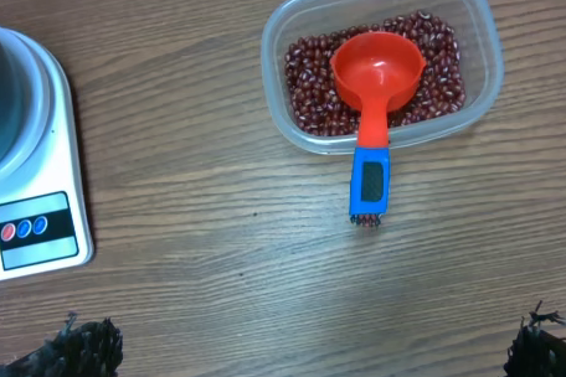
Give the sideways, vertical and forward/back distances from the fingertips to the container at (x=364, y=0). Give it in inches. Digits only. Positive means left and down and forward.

(-1.2, -3.2, 9.9)

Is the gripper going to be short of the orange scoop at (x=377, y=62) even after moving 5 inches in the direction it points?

Yes.

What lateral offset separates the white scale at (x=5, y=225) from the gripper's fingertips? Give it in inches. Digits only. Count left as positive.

10.3

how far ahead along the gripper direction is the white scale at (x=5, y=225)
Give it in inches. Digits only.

8.7

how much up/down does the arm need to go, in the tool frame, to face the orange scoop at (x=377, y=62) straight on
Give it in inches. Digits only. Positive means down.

-1.4

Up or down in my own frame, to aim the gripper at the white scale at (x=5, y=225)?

down

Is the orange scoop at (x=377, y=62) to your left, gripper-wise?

No.

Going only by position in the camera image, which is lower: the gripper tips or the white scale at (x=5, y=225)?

The gripper tips.

